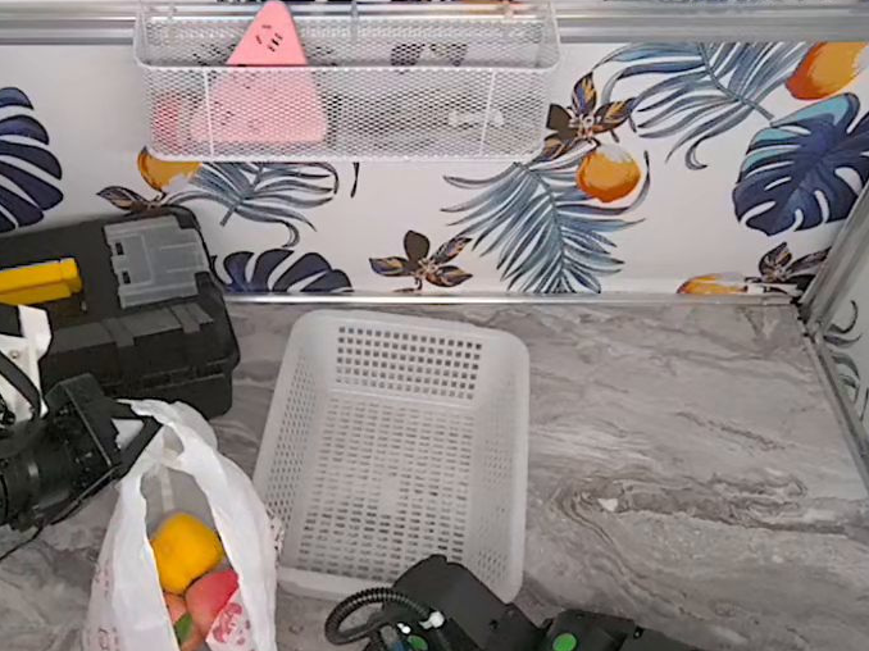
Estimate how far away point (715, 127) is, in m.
1.07
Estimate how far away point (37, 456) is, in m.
0.58
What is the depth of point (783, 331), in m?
1.22
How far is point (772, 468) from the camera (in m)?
1.08
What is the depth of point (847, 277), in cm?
118.9
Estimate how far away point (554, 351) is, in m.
1.19
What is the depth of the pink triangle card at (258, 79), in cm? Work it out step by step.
Opposite edges: (258, 13), (258, 145)
Physical size ≈ 12.0 cm
Size in pixels = 145 − 13 = 132 px
Focal length ≈ 960 px
Depth = focal length × physical size ÷ size in pixels = 960 × 12.0 ÷ 132 = 87.3 cm
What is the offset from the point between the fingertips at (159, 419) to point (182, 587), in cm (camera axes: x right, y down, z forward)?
-0.7, 15.6, 17.7
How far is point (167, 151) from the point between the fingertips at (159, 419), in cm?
35.3
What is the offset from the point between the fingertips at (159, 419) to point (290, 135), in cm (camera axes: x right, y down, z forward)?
9.0, -27.1, 22.0
